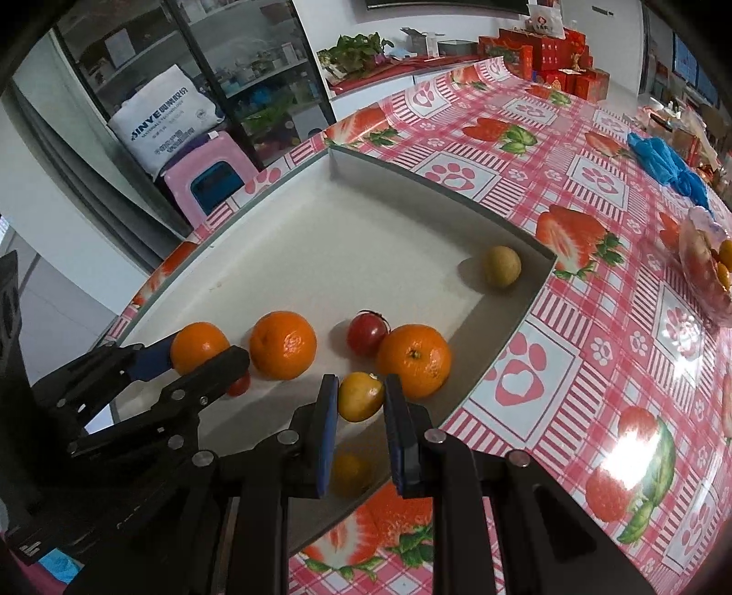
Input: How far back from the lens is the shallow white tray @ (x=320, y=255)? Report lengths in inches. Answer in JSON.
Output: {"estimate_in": 8.1}
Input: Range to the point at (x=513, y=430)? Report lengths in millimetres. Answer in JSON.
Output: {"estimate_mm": 125}
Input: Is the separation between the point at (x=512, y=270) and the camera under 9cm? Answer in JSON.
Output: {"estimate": false}
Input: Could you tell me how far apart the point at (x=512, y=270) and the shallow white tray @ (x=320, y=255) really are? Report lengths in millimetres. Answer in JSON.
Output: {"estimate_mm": 134}
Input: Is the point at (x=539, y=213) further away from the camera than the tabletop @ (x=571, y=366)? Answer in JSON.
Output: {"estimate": true}
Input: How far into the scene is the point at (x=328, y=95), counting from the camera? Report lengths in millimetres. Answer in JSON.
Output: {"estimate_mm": 1066}
